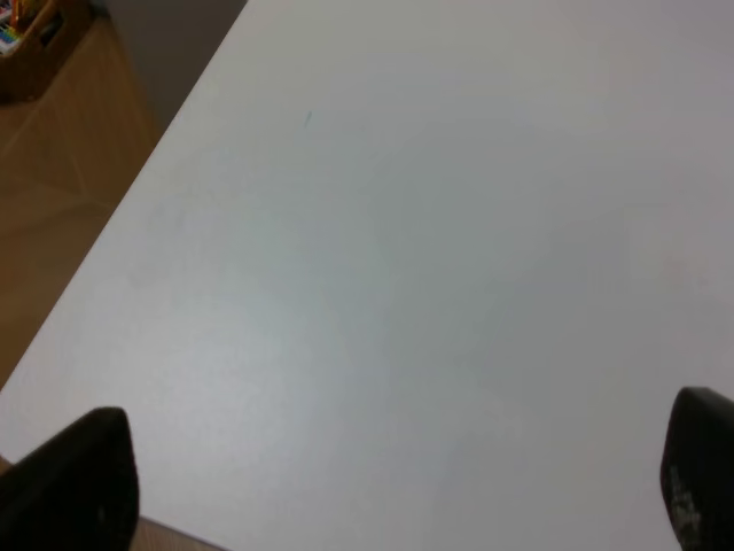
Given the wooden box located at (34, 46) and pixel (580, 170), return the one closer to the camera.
Pixel (580, 170)
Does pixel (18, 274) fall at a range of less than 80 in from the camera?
Yes
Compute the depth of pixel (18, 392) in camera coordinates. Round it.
14 in
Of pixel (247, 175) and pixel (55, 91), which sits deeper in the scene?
Pixel (55, 91)
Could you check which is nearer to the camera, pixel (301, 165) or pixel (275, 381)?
Pixel (275, 381)
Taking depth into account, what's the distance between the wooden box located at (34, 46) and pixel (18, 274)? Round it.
21 in
